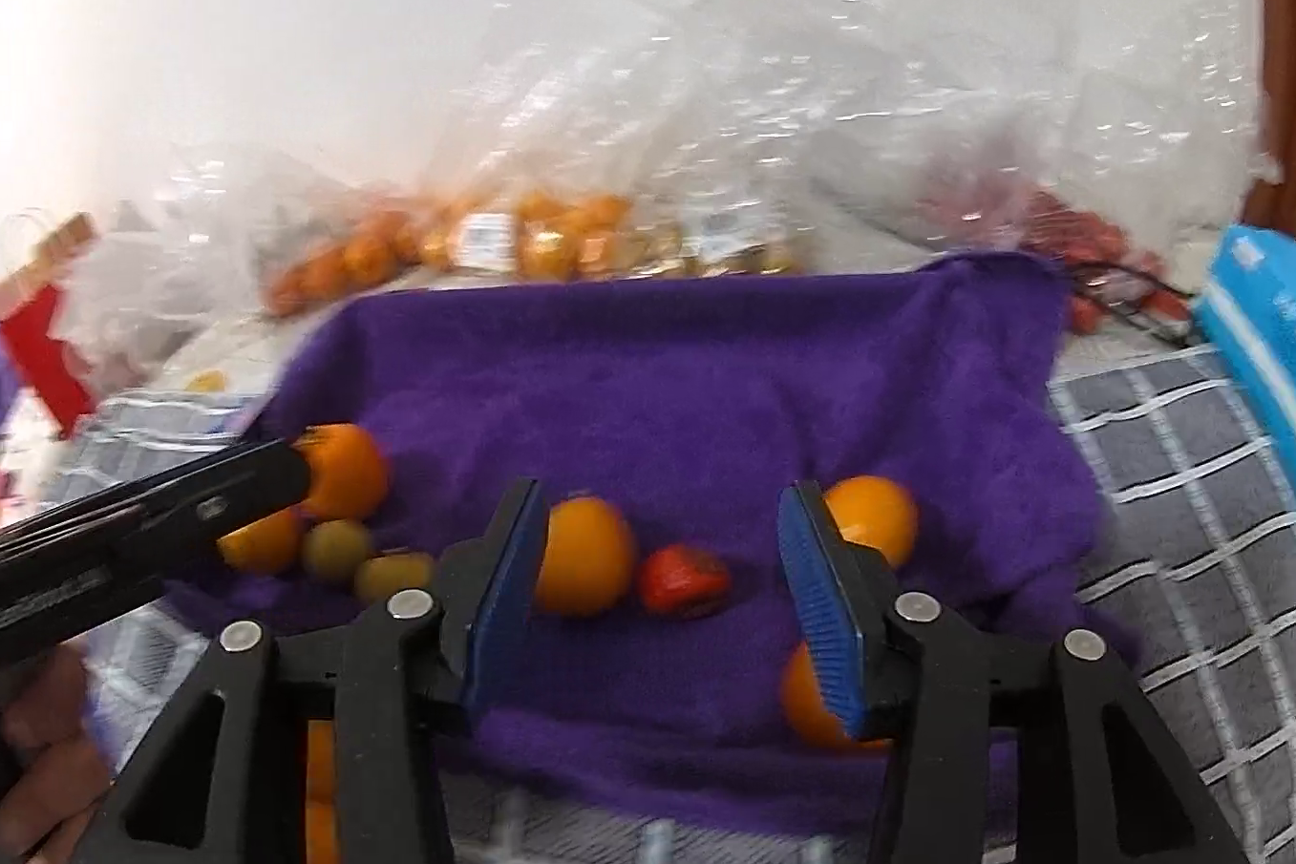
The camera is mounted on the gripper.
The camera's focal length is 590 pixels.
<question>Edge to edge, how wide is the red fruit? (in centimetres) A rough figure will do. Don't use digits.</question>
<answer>Three centimetres.</answer>
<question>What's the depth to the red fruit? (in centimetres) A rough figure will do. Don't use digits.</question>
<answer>Sixteen centimetres.</answer>
